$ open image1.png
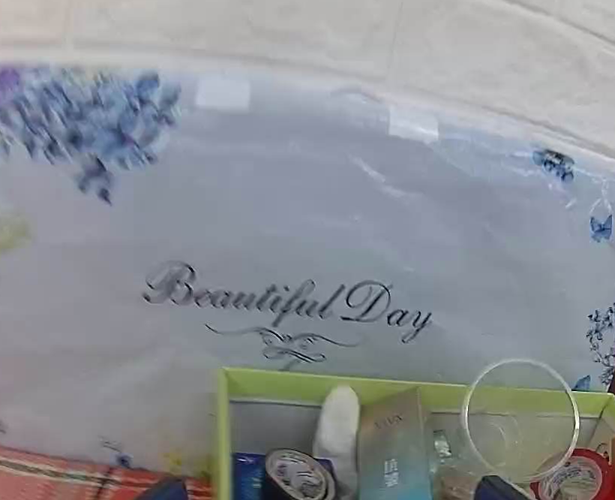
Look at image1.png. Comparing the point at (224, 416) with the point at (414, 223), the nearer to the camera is the point at (224, 416).
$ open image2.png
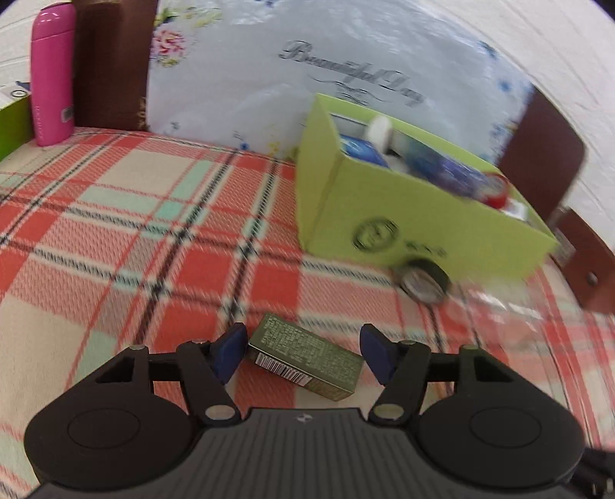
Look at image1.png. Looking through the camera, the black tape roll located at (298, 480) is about 23.8 centimetres away.
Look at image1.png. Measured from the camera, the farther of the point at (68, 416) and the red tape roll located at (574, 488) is the point at (68, 416).
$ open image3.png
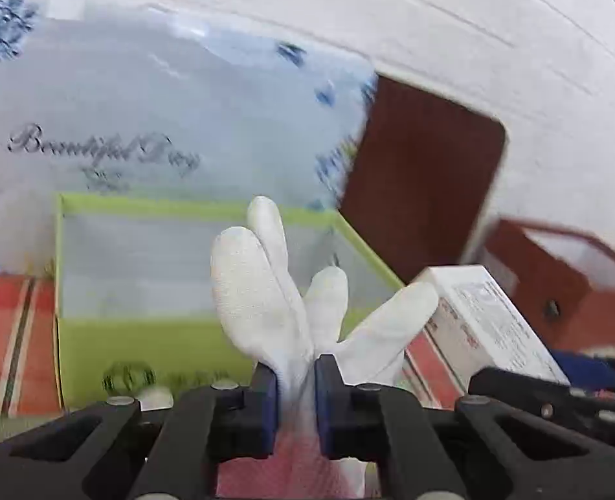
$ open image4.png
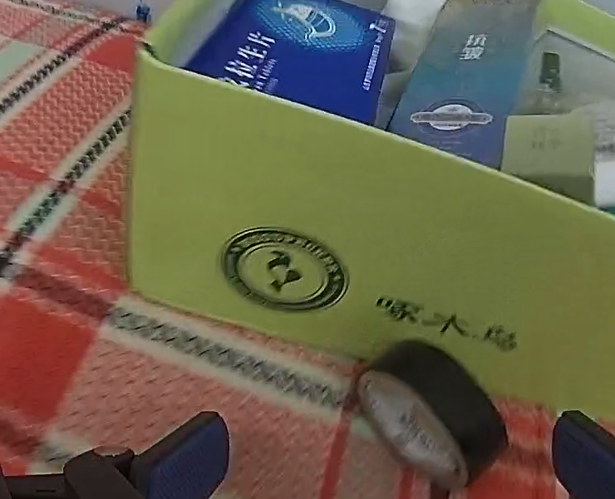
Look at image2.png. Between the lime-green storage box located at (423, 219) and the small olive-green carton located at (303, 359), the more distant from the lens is the lime-green storage box.
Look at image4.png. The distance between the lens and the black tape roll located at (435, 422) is 15.9 centimetres.
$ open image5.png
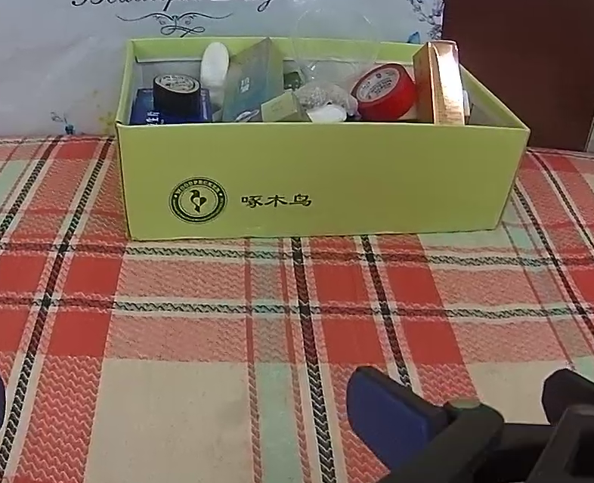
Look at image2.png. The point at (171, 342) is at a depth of 14.4 centimetres.
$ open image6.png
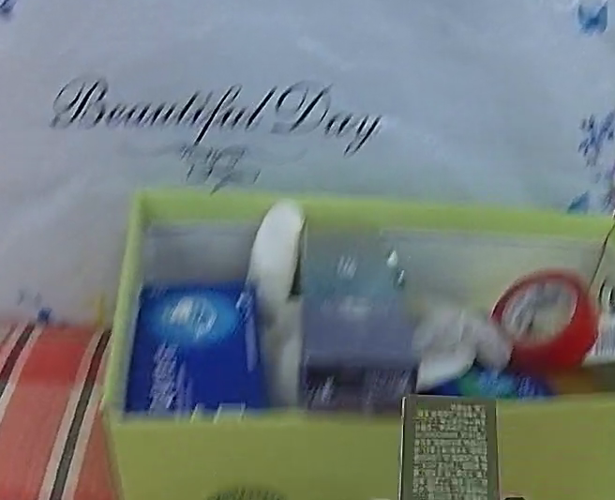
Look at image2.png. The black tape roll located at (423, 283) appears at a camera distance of 21.2 centimetres.
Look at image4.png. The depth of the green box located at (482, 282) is 15.9 centimetres.
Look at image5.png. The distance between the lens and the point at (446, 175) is 37.5 centimetres.
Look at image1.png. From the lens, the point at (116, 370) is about 33.4 centimetres away.
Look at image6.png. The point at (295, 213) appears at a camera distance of 35.5 centimetres.
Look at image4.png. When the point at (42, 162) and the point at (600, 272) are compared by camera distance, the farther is the point at (42, 162).
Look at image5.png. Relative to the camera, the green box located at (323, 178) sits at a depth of 35.8 centimetres.
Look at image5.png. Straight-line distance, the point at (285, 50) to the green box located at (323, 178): 15.6 centimetres.
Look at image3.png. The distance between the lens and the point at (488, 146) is 54.3 centimetres.
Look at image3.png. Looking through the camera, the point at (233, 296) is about 16.2 centimetres away.
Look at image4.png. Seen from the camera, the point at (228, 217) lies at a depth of 15.9 centimetres.
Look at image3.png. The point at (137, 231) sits 40.9 centimetres from the camera.
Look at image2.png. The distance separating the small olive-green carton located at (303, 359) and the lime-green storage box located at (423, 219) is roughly 13.4 centimetres.
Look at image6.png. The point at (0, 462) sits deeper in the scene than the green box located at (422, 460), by 15.6 centimetres.
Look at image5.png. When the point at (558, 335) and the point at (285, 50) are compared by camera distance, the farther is the point at (285, 50).
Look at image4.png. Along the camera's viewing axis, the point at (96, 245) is 20.0 centimetres out.
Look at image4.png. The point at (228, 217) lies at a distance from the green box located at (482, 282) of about 6.8 centimetres.
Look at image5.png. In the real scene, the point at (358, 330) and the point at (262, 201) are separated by 10.3 centimetres, point to point.
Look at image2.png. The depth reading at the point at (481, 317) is 23.4 centimetres.
